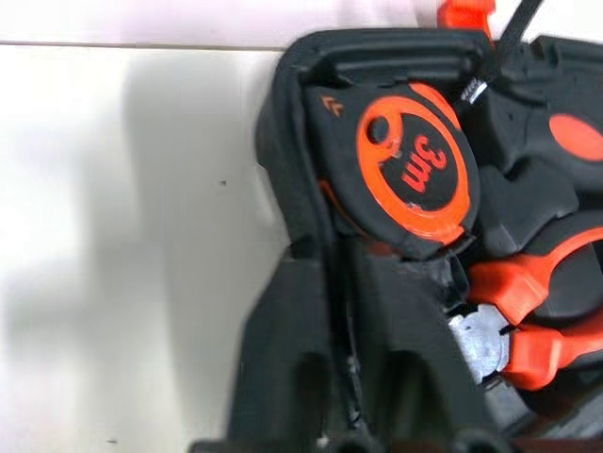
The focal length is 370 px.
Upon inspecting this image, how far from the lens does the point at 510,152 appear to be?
120 millimetres

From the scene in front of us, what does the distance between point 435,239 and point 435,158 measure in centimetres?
2.4

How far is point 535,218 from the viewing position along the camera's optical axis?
11.4 cm

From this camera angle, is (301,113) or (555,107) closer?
(301,113)

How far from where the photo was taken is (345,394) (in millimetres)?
85

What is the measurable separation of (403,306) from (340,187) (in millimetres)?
37

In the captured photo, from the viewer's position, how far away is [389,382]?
65mm

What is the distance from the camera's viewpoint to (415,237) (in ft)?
0.32

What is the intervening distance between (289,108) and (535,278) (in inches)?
3.35

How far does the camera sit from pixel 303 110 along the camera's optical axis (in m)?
0.10

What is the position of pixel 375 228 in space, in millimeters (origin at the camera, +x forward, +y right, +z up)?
(94, 18, 0)

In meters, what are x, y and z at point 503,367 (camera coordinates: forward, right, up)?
(0.103, 0.056, -0.039)

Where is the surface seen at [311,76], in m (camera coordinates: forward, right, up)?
(0.107, 0.003, 0.044)

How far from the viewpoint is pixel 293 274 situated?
7.5 cm

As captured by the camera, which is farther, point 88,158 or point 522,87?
point 522,87

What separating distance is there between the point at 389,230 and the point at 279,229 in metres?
0.03

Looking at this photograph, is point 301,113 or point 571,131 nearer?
point 301,113

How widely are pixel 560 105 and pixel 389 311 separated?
11.4 centimetres

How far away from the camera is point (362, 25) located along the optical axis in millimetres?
121

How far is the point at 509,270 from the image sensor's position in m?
0.11
